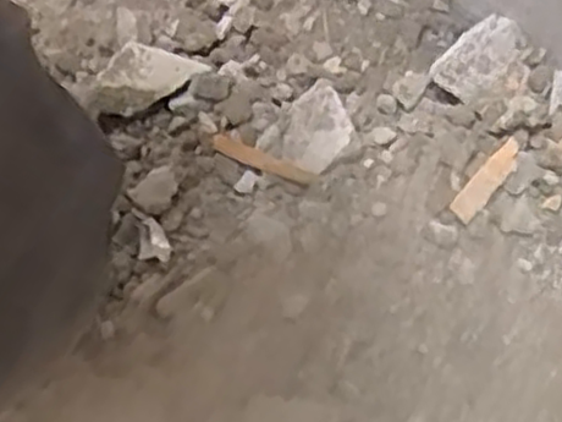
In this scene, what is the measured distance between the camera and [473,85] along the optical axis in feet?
1.78

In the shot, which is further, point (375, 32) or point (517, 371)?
point (375, 32)

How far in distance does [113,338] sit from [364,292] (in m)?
0.16

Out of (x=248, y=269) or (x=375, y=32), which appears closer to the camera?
(x=248, y=269)

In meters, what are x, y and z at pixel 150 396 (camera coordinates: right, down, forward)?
(-0.077, 0.110, 0.521)

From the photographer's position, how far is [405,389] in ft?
1.71

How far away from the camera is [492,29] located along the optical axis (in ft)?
1.79

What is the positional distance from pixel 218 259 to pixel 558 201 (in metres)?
0.22

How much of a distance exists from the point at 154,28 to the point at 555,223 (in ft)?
1.02

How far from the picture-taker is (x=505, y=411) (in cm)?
51.5

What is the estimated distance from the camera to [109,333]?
1.795 feet

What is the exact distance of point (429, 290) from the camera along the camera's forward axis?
53.9 centimetres

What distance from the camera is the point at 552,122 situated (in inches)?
21.21

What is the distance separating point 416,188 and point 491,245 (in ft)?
0.20

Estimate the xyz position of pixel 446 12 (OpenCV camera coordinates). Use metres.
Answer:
(0.116, -0.139, 0.595)

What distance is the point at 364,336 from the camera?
0.53 metres

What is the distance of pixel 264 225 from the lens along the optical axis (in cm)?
56.6

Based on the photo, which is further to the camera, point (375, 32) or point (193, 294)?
point (375, 32)

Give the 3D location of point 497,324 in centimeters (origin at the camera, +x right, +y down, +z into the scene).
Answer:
(13.7, 7.2, 53.3)

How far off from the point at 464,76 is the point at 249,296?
7.71 inches

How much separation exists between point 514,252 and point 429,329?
0.245 feet
